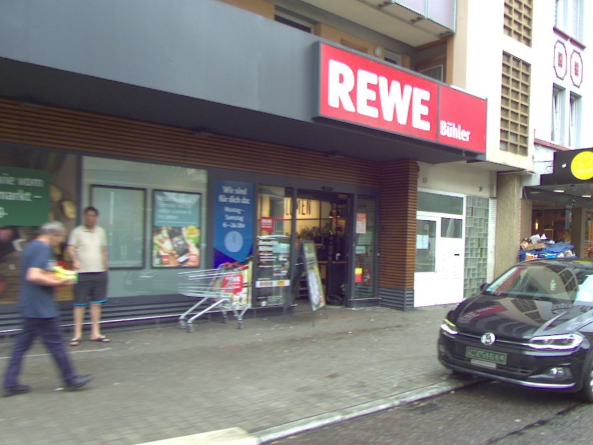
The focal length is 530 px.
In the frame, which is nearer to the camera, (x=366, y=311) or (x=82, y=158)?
(x=82, y=158)

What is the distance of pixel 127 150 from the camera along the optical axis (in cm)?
814

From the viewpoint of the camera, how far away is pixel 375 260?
11.9 meters

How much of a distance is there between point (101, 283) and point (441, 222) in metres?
7.99

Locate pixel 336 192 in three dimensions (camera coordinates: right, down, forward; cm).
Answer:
(91, -63, 1185)

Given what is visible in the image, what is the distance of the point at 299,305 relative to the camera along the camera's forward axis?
37.1ft

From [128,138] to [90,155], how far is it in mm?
629

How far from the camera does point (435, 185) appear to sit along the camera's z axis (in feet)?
40.1

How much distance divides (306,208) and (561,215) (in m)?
13.8

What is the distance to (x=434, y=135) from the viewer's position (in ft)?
32.2

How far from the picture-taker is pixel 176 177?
8672mm

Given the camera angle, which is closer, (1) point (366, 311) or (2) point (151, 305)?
(2) point (151, 305)

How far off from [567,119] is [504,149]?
4423mm

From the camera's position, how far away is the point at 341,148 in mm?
10648

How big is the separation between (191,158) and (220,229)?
1282 millimetres

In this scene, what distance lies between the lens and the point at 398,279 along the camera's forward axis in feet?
37.4

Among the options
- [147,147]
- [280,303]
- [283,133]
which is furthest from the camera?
[280,303]

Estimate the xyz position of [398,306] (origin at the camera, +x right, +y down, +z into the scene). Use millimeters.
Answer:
(2220, 1773, 11356)

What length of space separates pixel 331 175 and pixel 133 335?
5.10 meters

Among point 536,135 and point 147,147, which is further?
point 536,135

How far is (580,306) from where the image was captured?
5698 mm

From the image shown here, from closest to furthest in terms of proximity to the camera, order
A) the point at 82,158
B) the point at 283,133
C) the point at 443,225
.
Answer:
the point at 82,158 → the point at 283,133 → the point at 443,225

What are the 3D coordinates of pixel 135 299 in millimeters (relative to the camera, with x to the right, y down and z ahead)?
(-2513, 1161, 8180)
